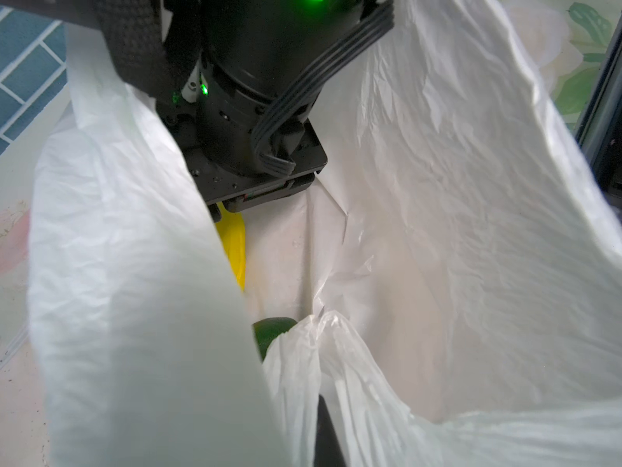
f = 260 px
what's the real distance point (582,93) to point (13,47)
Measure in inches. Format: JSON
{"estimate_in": 29.8}

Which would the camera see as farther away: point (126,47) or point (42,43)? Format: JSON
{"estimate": "point (42,43)"}

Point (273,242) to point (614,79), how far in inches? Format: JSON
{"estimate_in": 14.0}

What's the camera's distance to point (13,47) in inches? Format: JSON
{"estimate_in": 16.6}

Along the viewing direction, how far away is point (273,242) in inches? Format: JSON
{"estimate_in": 10.4}

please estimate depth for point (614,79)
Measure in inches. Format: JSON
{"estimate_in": 10.2}

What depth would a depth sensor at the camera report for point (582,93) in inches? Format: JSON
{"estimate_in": 10.5}

